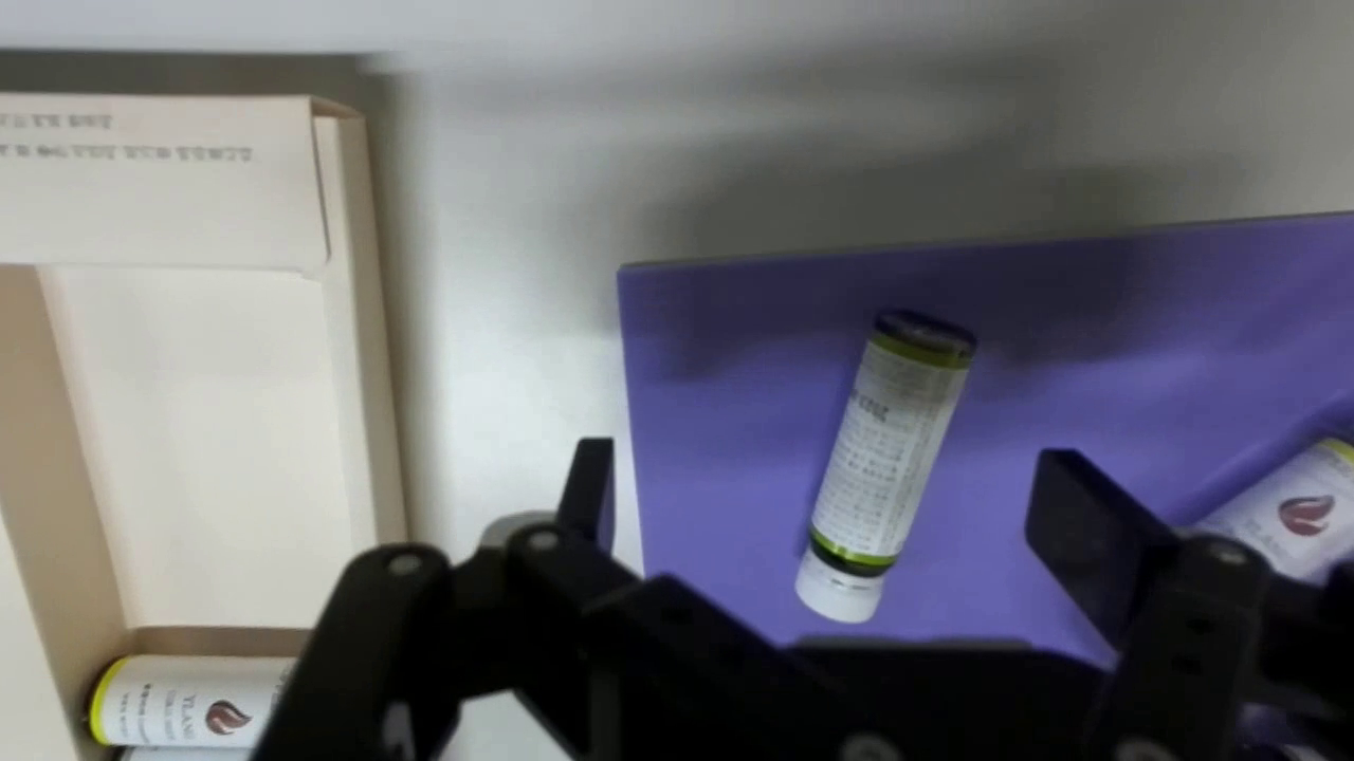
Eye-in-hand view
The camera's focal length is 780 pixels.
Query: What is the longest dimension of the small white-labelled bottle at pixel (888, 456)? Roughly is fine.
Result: about 0.08 m
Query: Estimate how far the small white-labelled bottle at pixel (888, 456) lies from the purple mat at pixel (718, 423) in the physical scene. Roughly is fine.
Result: about 0.04 m
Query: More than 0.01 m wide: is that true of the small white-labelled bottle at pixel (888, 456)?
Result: yes
